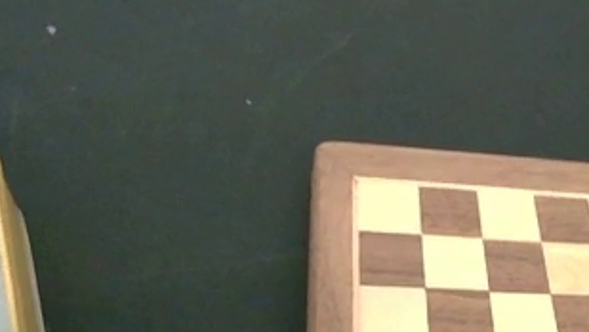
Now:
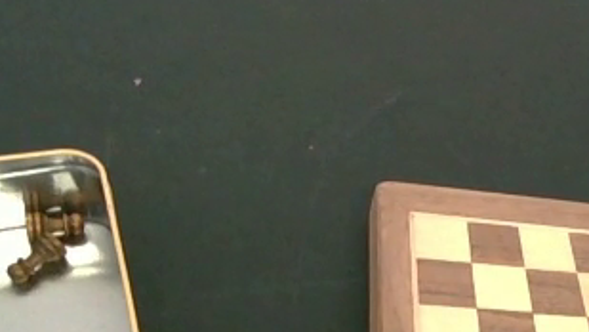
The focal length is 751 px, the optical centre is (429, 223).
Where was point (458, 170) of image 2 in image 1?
[414, 124]
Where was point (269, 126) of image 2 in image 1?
[201, 79]
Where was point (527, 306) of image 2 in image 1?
[483, 283]
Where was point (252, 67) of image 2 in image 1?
[183, 10]
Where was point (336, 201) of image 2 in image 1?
[274, 164]
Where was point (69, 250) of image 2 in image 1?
out of view
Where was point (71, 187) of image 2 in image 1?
out of view
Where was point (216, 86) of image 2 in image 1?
[141, 33]
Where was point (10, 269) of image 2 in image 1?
out of view
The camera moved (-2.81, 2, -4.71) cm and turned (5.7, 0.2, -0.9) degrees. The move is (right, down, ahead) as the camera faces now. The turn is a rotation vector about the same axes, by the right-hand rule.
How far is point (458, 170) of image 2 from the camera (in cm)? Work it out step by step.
In image 1: (414, 124)
Lens distortion: small
With the camera's turn undone = (414, 124) rotated by (-5.7, -0.2, 0.9) degrees = (412, 199)
Parallax in x = 412 - 458 = -46 px
Pixels from centre = 412 - 429 = -17 px
Depth = (focal length * move right - pixels from centre * move ahead) / parallax = (751 * (-2.81) - (-17) * (-4.71)) / (-46) = (-2110.31 - 80.07) / (-46) = -2190.38 / (-46) = 47.6 cm
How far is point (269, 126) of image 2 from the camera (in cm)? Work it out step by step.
In image 1: (201, 79)
Lens distortion: small
With the camera's turn undone = (201, 79) rotated by (-5.7, -0.2, 0.9) degrees = (203, 152)
Parallax in x = 203 - 269 = -66 px
Pixels from centre = 203 - 429 = -226 px
Depth = (focal length * move right - pixels from centre * move ahead) / parallax = (751 * (-2.81) - (-226) * (-4.71)) / (-66) = (-2110.31 - 1064.46) / (-66) = -3174.77 / (-66) = 48.1 cm
